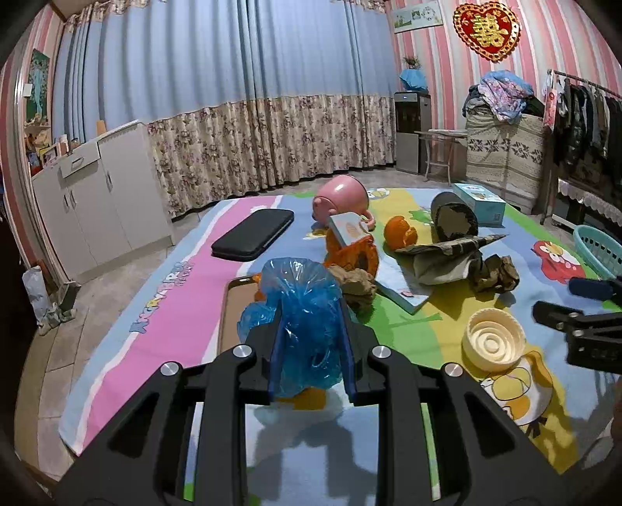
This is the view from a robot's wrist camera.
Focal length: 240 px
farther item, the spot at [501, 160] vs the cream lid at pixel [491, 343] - the spot at [501, 160]
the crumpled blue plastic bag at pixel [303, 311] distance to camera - 10 centimetres
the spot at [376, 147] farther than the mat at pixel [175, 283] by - 249 centimetres
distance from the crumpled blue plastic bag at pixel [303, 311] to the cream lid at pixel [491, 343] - 18 centimetres
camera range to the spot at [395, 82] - 249 centimetres
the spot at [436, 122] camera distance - 237 centimetres
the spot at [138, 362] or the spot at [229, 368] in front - the spot at [229, 368]
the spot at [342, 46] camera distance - 202 centimetres
